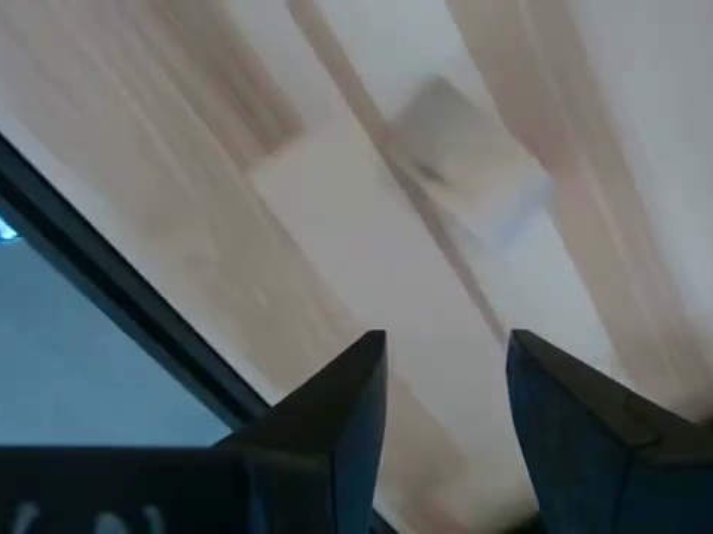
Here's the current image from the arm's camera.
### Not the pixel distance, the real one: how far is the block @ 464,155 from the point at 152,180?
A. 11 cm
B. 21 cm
A

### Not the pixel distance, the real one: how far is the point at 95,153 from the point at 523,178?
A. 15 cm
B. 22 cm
A

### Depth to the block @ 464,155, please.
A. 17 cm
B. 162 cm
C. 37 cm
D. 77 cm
A

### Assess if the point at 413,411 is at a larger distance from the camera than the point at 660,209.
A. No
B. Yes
B

